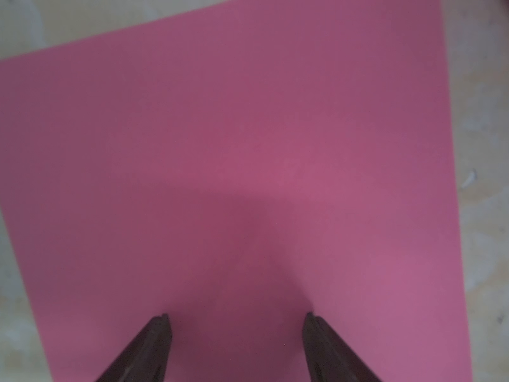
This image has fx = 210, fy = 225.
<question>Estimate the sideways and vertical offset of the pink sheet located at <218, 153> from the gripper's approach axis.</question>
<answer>0.2 inches left and 2.5 inches up.</answer>
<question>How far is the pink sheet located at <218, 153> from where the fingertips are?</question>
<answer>2.7 inches.</answer>
